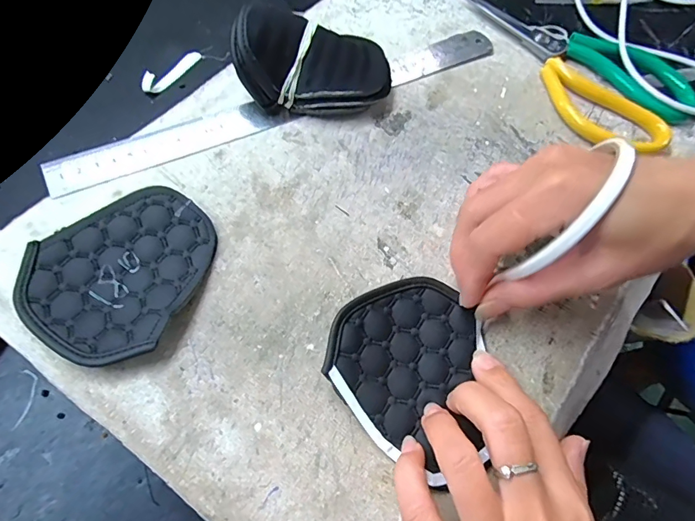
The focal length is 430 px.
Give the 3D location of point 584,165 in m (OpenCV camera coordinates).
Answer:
(0.102, -0.041, 0.187)

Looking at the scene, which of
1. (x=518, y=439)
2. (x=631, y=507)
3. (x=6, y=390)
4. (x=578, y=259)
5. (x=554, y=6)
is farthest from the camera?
(x=554, y=6)

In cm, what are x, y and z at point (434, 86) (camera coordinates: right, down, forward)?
(6.5, -12.9, 32.0)

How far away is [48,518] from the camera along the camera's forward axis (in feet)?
0.69

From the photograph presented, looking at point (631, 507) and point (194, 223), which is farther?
point (631, 507)

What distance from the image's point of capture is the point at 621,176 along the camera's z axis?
0.586 feet

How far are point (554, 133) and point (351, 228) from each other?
6.64 inches

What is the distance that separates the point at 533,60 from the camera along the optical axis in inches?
13.34

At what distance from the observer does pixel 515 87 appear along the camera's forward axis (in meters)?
0.33

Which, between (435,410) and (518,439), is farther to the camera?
(435,410)

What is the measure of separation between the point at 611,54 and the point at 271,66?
26.2 cm

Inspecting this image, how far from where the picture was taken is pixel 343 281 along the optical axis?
9.74 inches

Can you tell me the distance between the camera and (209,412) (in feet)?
0.69

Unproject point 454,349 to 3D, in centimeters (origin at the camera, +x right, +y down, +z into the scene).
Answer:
(5.7, 4.8, 23.2)

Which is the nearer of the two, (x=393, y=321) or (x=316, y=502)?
(x=316, y=502)

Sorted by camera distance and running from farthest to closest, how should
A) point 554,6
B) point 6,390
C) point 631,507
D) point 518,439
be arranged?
point 554,6, point 631,507, point 6,390, point 518,439

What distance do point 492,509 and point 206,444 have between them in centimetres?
12.8

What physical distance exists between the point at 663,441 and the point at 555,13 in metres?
0.39

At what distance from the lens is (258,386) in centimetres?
21.9

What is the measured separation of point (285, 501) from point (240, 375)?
0.06m

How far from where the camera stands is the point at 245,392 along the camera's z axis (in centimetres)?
21.7

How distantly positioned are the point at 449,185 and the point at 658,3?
34.9 centimetres

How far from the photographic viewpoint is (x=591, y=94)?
1.055 ft
